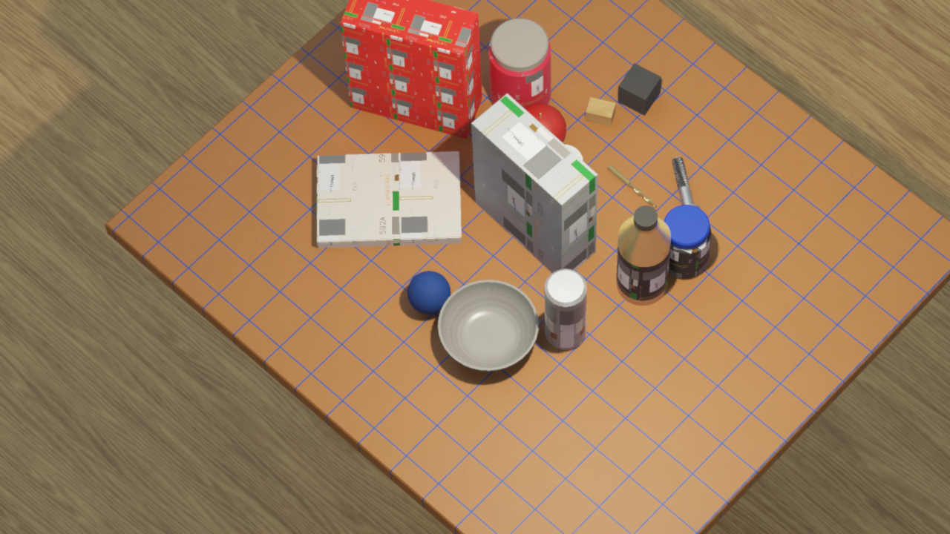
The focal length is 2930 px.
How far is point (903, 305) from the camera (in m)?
3.80
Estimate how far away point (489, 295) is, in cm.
379.7
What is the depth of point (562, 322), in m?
3.70
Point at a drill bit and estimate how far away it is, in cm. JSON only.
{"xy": [630, 185], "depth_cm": 388.2}
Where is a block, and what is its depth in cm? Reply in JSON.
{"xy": [639, 89], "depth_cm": 390.5}
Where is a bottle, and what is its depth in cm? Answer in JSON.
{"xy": [643, 257], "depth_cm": 368.8}
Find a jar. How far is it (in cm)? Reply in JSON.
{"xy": [520, 63], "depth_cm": 381.7}
